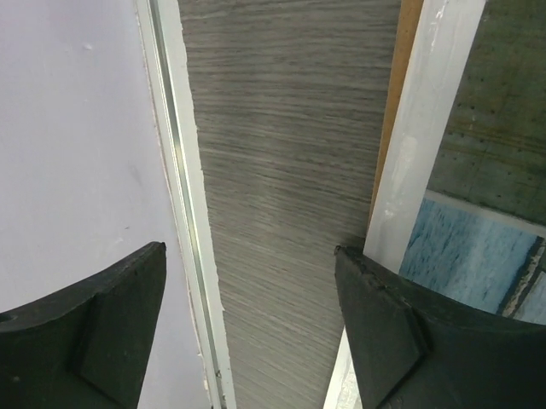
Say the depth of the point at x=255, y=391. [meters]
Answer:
0.243
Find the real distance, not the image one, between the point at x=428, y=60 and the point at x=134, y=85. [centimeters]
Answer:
19.7
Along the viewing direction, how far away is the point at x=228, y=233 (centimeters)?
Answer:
19.0
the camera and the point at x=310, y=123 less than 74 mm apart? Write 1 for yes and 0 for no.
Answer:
0
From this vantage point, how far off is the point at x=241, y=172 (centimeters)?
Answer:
16.6
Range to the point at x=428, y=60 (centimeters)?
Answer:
10.0
